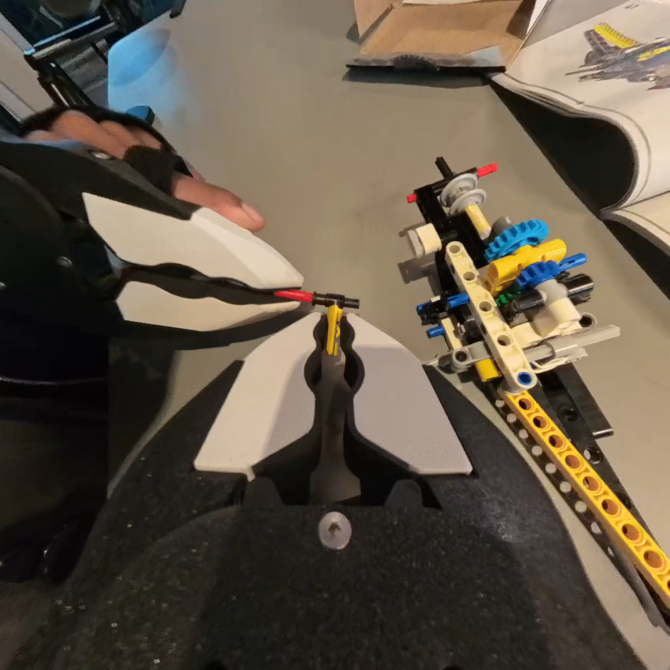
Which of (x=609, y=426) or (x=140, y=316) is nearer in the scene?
(x=609, y=426)

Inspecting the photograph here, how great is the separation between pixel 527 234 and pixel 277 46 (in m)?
0.378

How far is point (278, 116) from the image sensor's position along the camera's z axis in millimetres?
268

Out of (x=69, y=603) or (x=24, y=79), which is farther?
(x=24, y=79)

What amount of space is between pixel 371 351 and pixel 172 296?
103mm

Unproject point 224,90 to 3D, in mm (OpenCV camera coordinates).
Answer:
(-122, -269, 310)

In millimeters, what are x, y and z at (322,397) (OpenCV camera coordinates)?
(-7, 36, 163)

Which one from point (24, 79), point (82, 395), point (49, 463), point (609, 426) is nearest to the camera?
point (609, 426)

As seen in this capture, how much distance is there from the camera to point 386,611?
4.1 cm

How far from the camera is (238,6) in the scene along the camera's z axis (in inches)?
14.72

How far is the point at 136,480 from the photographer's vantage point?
60 mm

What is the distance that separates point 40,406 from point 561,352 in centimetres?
31.5

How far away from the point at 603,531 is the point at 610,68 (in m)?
0.242

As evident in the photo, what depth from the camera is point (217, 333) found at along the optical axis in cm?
19.8

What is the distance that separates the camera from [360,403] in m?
0.080

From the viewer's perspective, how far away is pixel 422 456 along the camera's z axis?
67mm

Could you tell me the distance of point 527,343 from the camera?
11.0cm

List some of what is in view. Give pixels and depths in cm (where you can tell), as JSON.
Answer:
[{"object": "open instruction booklet", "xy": [609, 90], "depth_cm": 15.0}, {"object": "grey table", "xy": [290, 127], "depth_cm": 25.8}, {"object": "long yellow beam", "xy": [594, 489], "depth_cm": 10.2}, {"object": "cardboard box", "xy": [435, 39], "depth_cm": 24.3}, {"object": "half-built lego model", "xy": [507, 293]}, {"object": "red axle", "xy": [293, 295], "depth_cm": 14.2}]
